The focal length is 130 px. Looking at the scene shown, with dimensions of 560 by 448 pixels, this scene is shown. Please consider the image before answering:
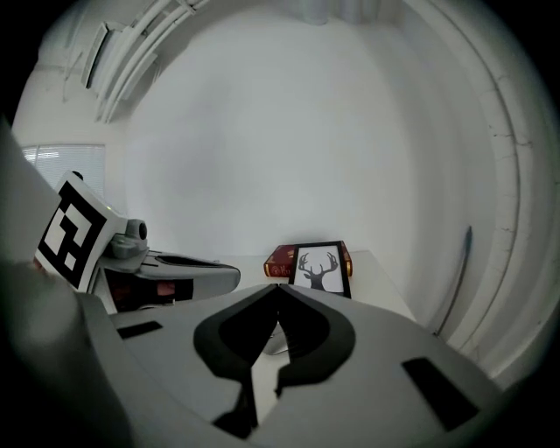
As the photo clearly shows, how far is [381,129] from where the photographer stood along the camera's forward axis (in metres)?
0.356

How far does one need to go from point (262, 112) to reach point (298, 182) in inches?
13.90

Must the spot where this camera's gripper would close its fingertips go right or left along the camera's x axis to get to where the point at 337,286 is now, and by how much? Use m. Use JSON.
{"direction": "right", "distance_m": 0.139}

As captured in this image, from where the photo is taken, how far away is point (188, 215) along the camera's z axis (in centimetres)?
73.1

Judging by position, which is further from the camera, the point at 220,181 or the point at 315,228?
the point at 220,181

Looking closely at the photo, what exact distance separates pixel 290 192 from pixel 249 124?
1.183 feet

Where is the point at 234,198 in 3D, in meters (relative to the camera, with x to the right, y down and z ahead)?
(-0.216, -0.107, 0.596)

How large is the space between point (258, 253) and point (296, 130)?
55.8 cm

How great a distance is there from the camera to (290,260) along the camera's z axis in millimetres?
409

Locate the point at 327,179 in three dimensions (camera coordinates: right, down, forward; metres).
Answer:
(0.173, -0.153, 0.463)

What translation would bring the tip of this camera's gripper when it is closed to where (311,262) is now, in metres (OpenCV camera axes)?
(0.095, 0.065, 0.256)

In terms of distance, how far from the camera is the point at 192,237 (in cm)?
76.2

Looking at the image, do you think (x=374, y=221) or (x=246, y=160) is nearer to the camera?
(x=374, y=221)

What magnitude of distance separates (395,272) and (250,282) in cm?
59.2

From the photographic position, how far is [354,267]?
14.82 inches

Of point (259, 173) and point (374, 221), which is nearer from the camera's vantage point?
point (374, 221)

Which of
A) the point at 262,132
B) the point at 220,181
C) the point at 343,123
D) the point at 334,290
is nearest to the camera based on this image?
the point at 334,290

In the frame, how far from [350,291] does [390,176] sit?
425 millimetres

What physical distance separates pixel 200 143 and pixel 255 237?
1.943 ft

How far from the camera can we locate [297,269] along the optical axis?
355 millimetres

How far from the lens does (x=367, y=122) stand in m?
0.368

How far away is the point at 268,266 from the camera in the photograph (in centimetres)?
41.2

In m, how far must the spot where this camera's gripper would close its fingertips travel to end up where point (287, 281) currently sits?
0.304

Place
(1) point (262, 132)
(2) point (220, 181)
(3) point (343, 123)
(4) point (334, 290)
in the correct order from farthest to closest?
(2) point (220, 181)
(1) point (262, 132)
(3) point (343, 123)
(4) point (334, 290)

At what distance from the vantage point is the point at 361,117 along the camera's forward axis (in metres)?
0.370

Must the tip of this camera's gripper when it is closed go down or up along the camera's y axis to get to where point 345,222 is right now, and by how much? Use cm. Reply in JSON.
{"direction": "up", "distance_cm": 4.6}

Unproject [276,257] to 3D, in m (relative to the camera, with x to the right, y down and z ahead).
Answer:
(-0.014, 0.128, 0.450)
